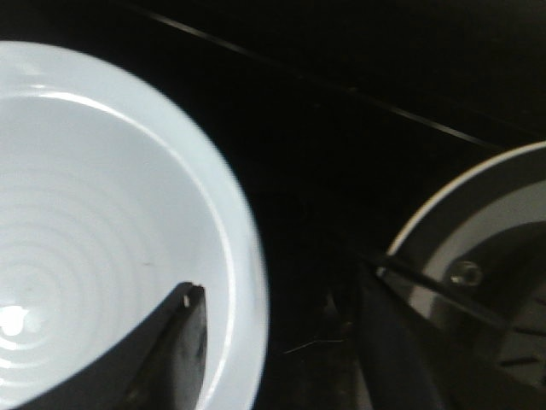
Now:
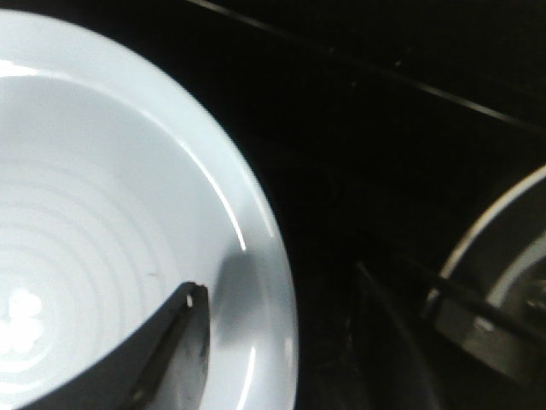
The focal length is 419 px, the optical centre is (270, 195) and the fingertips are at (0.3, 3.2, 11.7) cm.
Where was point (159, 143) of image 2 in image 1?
[155, 153]
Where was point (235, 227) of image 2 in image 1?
[221, 227]
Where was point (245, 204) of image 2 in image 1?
[230, 208]
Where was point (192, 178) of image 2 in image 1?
[184, 185]
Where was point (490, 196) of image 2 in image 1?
[423, 196]
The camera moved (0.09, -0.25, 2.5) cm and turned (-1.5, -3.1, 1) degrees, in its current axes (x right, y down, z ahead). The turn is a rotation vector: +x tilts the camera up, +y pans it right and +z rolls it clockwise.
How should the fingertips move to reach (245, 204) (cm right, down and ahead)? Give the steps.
Same point in image 1: (230, 208)
Lens distortion: small
Without the rotation = (230, 208) rotated by (1.5, 3.1, -1) degrees = (253, 197)
Disparity in x = 253 - 245 = 8 px, too small to triangulate
Depth by eye ≈ 11.8 cm
Right of the camera = (x - centre x) * depth / focal length = (245 - 270) * 11.8 / 419 = -0.7 cm
Down from the camera = (y - centre y) * depth / focal length = (204 - 195) * 11.8 / 419 = 0.3 cm
Offset = (right, down, depth) - fingertips = (-0.7, 0.3, 11.8) - (0.3, 3.2, 11.7) = (-1.0, -2.9, 0.1) cm
Would the fingertips close on that exact spot? no
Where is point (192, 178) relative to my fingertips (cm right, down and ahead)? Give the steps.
Same point in image 1: (184, 185)
Lens distortion: small
Without the rotation = (184, 185) rotated by (1.5, 3.1, -1) degrees = (207, 175)
Disparity in x = 207 - 192 = 15 px
Pixels from centre = 207 - 270 = -63 px
Depth = (focal length * move right - pixels from centre * move ahead) / disparity = (419 * 0.09 - (-63) * 2.5) / 15 = (37.71 - (-157.5)) / 15 = 195.21 / 15 = 13.0 cm
Right of the camera = (x - centre x) * depth / focal length = (192 - 270) * 13.0 / 419 = -2.4 cm
Down from the camera = (y - centre y) * depth / focal length = (178 - 195) * 13.0 / 419 = -0.5 cm
Offset = (right, down, depth) - fingertips = (-2.4, -0.5, 13.0) - (0.3, 3.2, 11.7) = (-2.7, -3.7, 1.3) cm
Would the fingertips close on that exact spot? no
